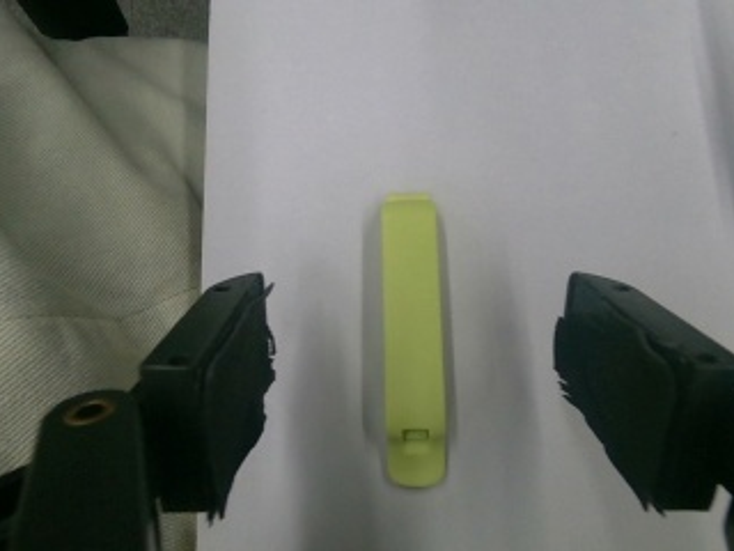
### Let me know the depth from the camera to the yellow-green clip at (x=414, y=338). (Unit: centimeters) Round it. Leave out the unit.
11

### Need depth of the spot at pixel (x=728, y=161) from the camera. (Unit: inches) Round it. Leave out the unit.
5

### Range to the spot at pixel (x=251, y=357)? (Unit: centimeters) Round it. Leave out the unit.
9

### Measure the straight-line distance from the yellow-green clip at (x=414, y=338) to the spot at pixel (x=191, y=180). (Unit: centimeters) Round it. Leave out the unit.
13

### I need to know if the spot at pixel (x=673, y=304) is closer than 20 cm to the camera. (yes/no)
Yes

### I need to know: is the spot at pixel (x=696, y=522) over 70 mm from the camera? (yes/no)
Yes

